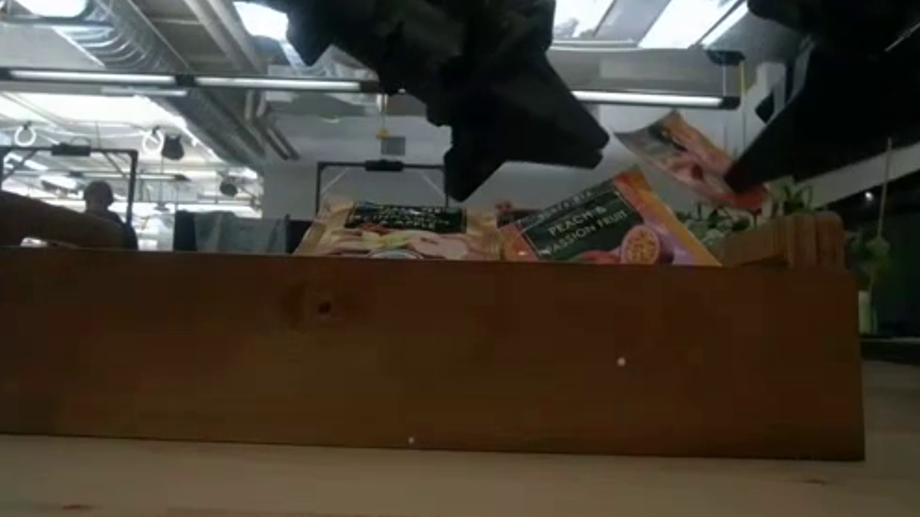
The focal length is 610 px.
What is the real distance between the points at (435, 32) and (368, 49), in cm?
4.8
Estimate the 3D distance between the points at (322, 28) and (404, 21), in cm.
6.6
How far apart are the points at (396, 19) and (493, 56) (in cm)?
7.6
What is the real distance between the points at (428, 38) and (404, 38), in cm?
1.6
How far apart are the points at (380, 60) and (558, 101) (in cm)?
11.4
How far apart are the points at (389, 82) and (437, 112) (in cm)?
4.1
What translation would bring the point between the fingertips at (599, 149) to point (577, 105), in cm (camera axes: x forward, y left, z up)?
-0.4, 1.3, 2.4
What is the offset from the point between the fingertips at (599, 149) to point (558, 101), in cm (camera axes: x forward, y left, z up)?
-0.5, 2.4, 2.6
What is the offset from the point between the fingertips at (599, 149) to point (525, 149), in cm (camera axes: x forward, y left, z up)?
1.3, 3.9, 0.2
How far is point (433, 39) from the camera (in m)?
0.35
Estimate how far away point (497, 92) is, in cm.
32.3
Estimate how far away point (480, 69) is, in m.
0.32
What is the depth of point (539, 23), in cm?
33.6
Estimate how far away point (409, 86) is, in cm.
37.0
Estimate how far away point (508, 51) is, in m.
0.33
